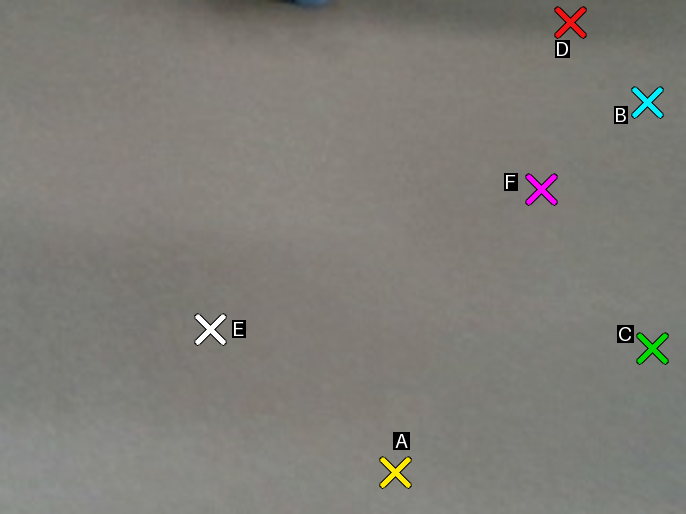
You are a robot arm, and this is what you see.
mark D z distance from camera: 17.9 centimetres
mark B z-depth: 17.7 centimetres
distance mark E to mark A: 3.7 centimetres
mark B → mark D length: 1.9 centimetres
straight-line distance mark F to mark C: 3.1 centimetres
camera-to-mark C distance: 16.9 centimetres
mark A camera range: 16.4 centimetres
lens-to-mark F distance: 17.3 centimetres
